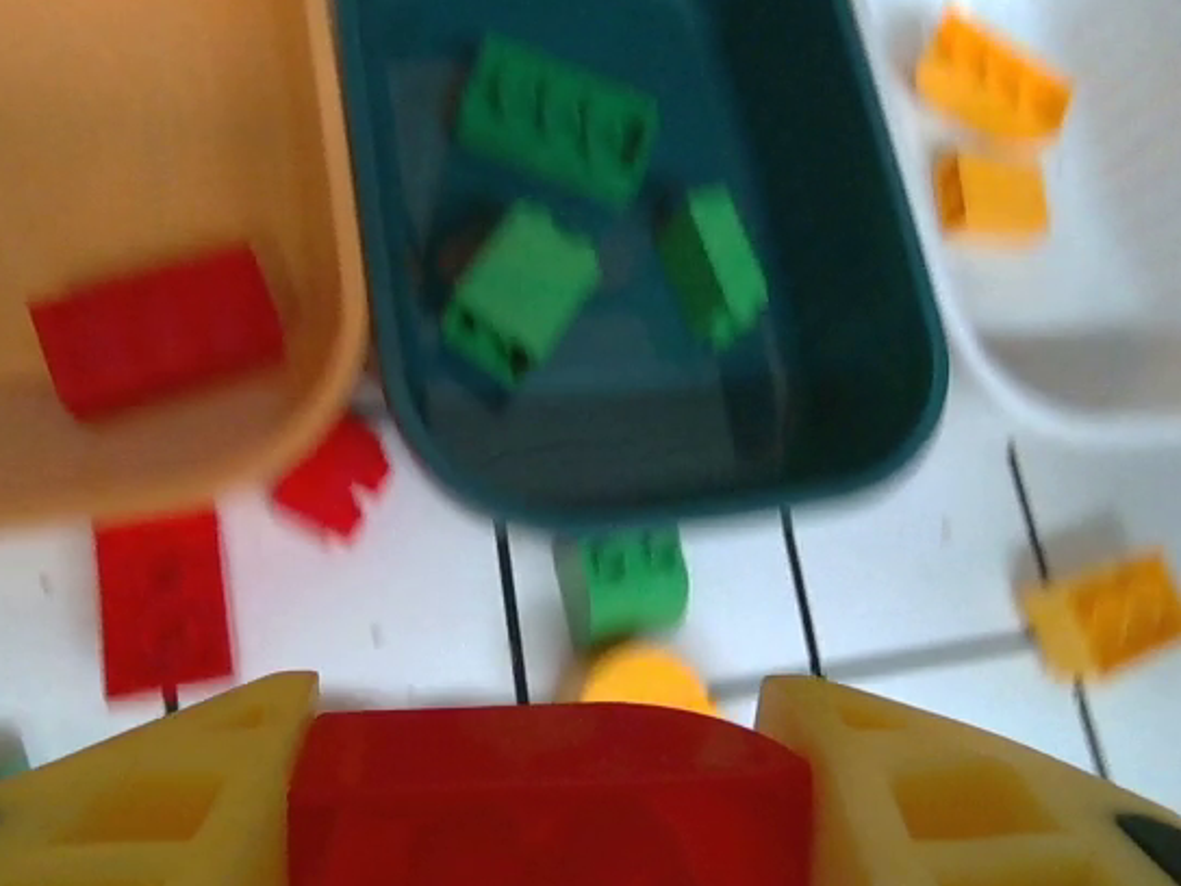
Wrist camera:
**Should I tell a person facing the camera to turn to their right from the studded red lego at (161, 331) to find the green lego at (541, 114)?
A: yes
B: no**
B: no

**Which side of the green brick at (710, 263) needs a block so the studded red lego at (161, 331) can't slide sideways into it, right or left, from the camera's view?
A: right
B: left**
B: left

